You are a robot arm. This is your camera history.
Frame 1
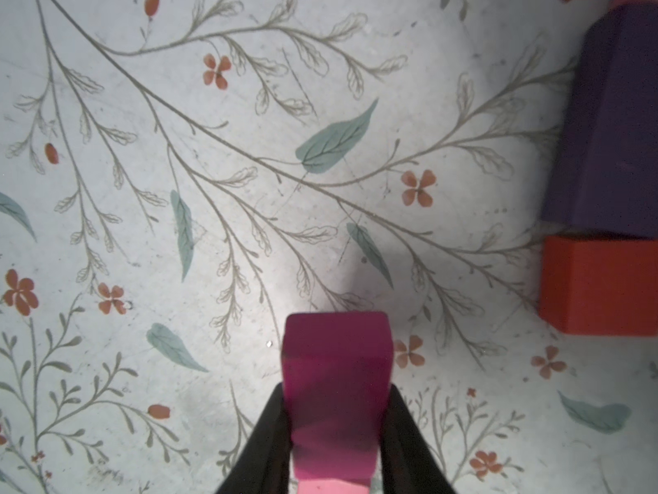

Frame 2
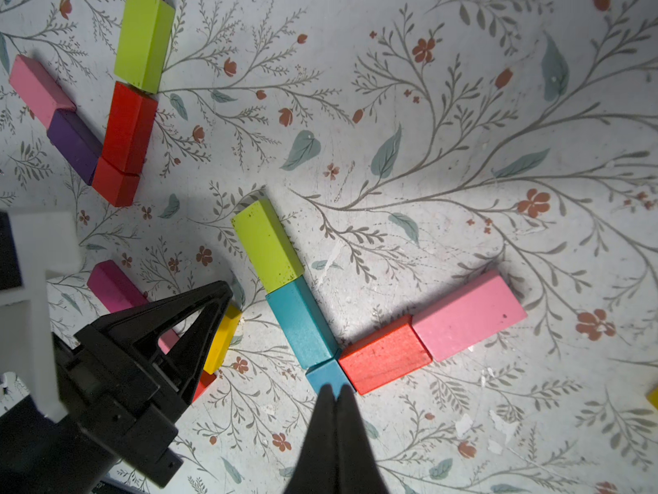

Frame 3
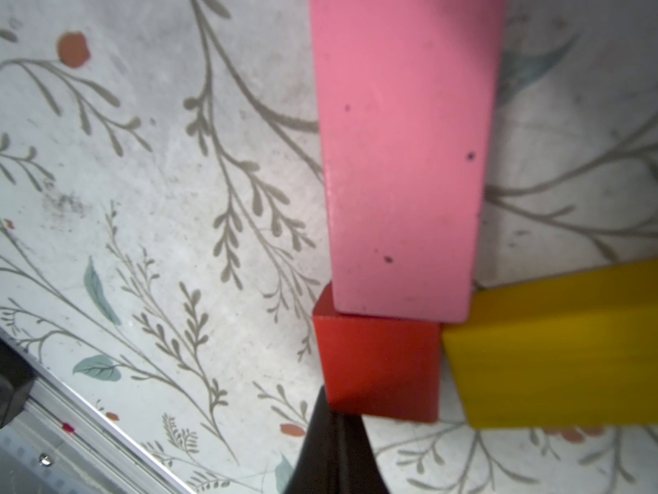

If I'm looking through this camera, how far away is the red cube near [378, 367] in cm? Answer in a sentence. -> The distance between the lens and the red cube near [378, 367] is 6.7 centimetres.
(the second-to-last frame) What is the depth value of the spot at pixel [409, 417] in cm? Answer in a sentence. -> The z-distance from the camera to the spot at pixel [409, 417] is 20.8 centimetres.
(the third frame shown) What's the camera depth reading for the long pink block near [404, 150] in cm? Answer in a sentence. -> The image puts the long pink block near [404, 150] at a depth of 4.7 centimetres.
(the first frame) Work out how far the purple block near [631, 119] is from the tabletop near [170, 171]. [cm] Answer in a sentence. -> The tabletop near [170, 171] lies at a distance from the purple block near [631, 119] of about 15.6 centimetres.
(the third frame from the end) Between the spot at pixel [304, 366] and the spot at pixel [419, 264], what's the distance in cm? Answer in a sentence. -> In the real scene, the spot at pixel [304, 366] and the spot at pixel [419, 264] are separated by 5.7 centimetres, point to point.
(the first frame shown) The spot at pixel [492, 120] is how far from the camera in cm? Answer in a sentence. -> Seen from the camera, the spot at pixel [492, 120] lies at a depth of 9.4 centimetres.
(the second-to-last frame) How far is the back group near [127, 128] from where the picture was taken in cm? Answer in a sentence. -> The range from the camera to the back group near [127, 128] is 22.6 centimetres.
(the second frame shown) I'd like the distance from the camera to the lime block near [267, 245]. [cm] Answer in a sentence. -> The lime block near [267, 245] appears at a camera distance of 20.3 centimetres.
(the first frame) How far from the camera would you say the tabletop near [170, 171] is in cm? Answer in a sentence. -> Looking through the camera, the tabletop near [170, 171] is about 11.3 centimetres away.
